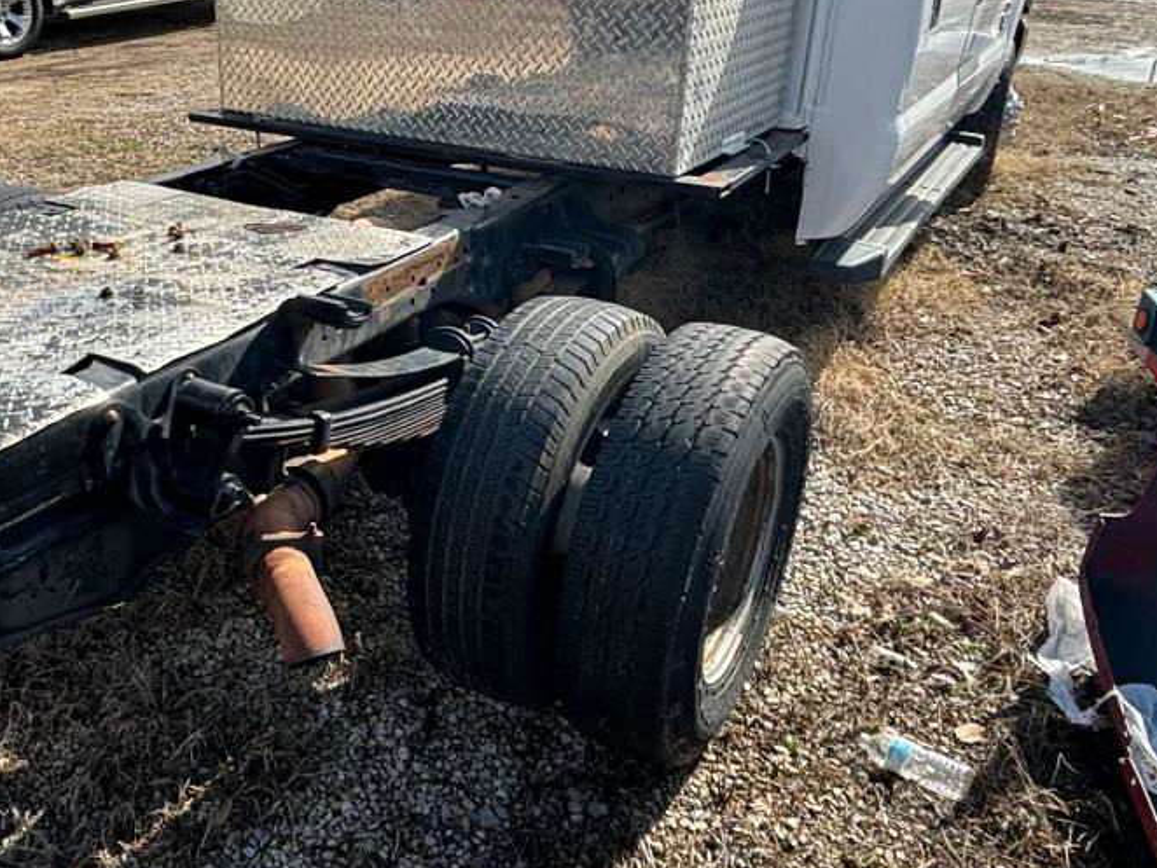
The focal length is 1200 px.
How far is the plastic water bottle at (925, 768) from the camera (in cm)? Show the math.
Opposite edges: (861, 740), (970, 790)
Actual span ≈ 25.9 cm
Span in pixels = √((970 − 861)² + (790 − 740)²) = 120 px
Distance from the camera = focal length × actual span ÷ span in pixels = 1200 × 25.9 ÷ 120 = 259.0 cm
